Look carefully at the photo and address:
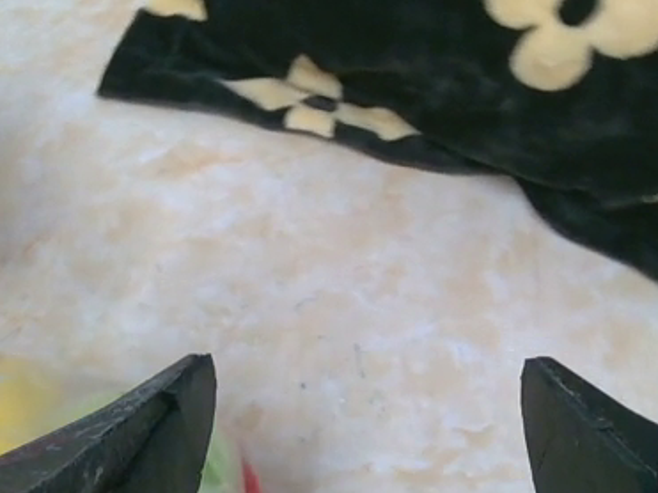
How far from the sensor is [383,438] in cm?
41.7

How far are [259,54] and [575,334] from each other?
1.025 ft

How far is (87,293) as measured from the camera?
47.5cm

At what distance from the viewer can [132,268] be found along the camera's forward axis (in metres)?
0.485

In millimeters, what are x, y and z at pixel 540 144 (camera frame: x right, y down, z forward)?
(136, -65, 440)

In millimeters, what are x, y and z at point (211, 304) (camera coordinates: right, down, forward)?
(-77, 39, 469)

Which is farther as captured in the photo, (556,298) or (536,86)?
(556,298)

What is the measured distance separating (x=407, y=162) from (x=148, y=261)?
20.0cm

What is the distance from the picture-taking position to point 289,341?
45.4 cm

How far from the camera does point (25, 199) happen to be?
0.517 meters

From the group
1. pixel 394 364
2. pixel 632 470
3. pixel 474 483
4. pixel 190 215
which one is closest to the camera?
pixel 632 470

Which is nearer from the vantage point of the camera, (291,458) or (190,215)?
(291,458)

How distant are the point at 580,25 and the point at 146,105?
0.337 metres

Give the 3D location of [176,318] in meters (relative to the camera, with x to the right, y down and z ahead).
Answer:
(-0.099, 0.047, 0.464)

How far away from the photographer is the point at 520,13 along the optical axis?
0.397 meters

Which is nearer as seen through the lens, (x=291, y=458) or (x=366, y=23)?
(x=291, y=458)

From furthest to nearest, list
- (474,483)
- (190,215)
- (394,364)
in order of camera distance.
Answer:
(190,215), (394,364), (474,483)

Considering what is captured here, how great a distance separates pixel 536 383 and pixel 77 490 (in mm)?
86

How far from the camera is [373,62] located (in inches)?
18.93

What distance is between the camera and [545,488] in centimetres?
12.6

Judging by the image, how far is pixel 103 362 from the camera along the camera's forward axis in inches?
17.65

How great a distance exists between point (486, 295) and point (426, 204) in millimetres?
84
